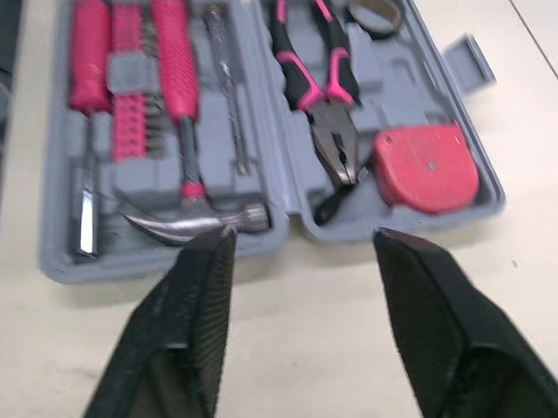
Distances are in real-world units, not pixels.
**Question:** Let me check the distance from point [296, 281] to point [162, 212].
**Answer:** About 81 mm.

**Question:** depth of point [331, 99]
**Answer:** About 216 mm.

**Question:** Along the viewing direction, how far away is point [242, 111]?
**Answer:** About 207 mm.

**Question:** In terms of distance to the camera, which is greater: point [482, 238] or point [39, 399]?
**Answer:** Point [482, 238].

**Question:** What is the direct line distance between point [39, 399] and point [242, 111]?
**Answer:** About 177 mm.

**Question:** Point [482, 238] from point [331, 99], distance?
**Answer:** About 125 mm.

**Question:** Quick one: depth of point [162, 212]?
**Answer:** About 186 mm.

